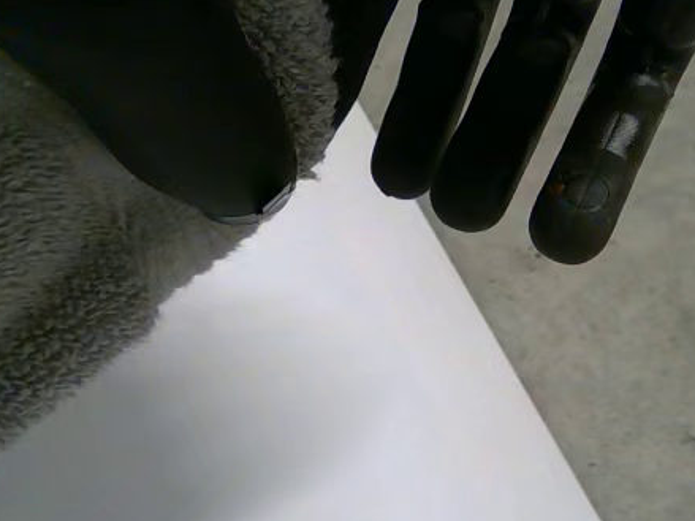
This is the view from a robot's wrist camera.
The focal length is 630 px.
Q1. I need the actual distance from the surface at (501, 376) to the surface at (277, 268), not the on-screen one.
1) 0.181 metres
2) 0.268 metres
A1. 2)

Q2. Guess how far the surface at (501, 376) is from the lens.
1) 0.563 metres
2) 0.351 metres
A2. 1)

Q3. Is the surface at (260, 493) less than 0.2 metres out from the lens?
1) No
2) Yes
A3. 1)

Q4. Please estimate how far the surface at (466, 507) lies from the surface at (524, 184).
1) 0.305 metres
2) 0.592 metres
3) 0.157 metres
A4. 1)

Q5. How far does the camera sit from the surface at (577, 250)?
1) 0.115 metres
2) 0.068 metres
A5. 1)

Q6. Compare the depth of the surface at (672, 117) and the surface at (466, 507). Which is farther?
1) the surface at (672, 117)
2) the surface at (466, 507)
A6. 1)

